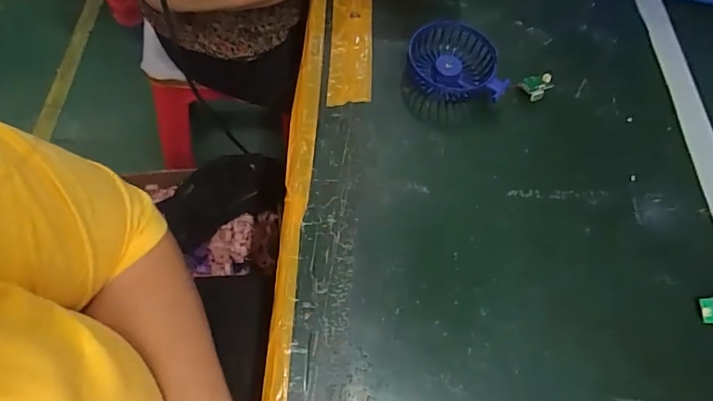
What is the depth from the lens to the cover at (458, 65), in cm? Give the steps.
Opposite edges: (410, 80), (508, 81)
Physical span parallel to the image plane ≈ 10.4 cm
Apparent span = √((508 - 410)² + (81 - 80)²) = 98 px
Focal length ≈ 460 px
Distance from the camera = focal length · physical span / apparent span = 460 · 10.4 / 98 = 48.8 cm
